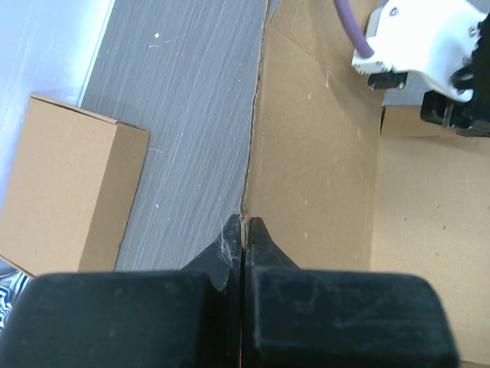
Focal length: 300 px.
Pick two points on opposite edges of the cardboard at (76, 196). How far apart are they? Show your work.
Physical span ≈ 19.4 cm
Endpoints: (10, 179), (129, 210)
Apparent span = √((129 − 10)² + (210 − 179)²) = 123 px
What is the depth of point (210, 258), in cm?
9.1
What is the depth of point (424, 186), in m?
0.327
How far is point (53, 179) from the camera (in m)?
0.430
